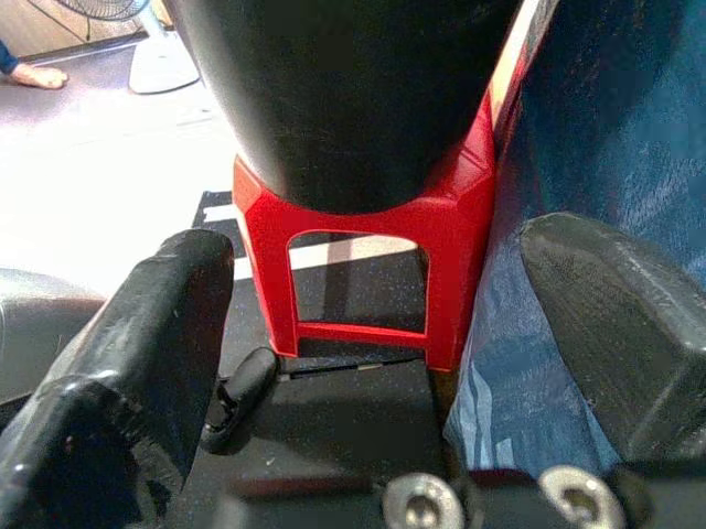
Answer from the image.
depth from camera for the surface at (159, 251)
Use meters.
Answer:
I'd estimate 0.079 m.
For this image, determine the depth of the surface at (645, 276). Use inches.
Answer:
It's 2.6 in away.
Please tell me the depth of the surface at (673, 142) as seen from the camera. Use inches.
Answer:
It's about 7.8 in away.
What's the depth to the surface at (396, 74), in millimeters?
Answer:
I'd estimate 249 mm.
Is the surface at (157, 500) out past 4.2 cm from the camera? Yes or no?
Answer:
Yes.
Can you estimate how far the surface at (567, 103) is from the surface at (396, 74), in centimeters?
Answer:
Best guess: 13.1 cm.
